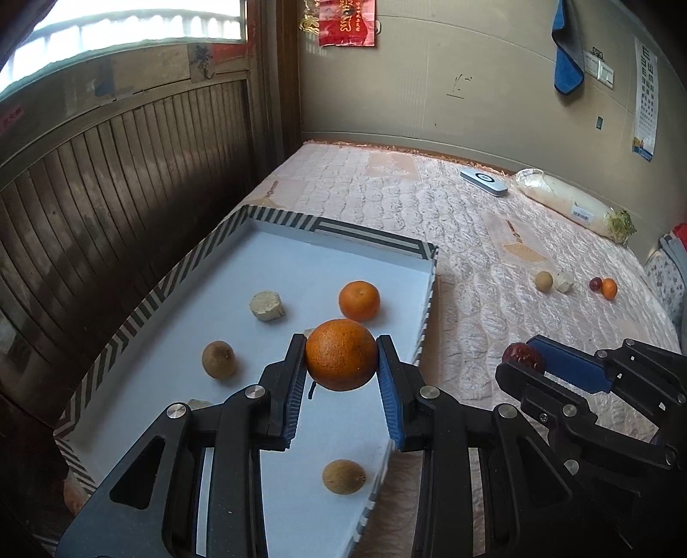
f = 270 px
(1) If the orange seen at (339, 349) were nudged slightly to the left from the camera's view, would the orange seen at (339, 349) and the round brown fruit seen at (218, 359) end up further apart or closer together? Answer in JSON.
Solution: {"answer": "closer together"}
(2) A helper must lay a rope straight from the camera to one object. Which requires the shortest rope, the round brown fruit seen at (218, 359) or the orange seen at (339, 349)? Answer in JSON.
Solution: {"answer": "the orange"}
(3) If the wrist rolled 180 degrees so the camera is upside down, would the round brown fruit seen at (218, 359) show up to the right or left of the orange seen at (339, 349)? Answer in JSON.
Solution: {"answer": "right"}
